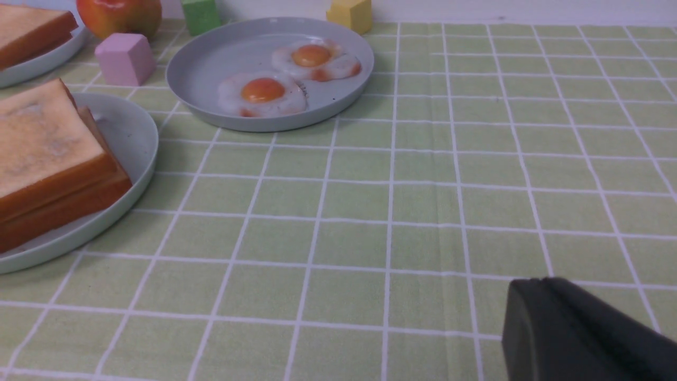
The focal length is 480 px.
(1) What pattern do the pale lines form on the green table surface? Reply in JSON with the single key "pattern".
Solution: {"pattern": "grid"}
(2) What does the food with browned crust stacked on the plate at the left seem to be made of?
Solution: Slices of bread
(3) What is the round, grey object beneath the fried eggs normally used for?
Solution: It is normally used for holding or serving food.
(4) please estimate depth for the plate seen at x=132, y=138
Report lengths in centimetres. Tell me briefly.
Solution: The plate seen at x=132, y=138 sits about 38.6 centimeters away.
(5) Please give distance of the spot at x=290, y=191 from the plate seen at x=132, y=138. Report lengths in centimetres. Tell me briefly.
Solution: ~14.6 centimeters
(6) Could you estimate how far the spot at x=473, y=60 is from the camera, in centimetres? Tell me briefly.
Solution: The spot at x=473, y=60 sits about 47.2 centimeters away.
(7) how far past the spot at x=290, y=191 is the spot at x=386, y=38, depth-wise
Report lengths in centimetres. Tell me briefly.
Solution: I'd say 17.2 centimeters.
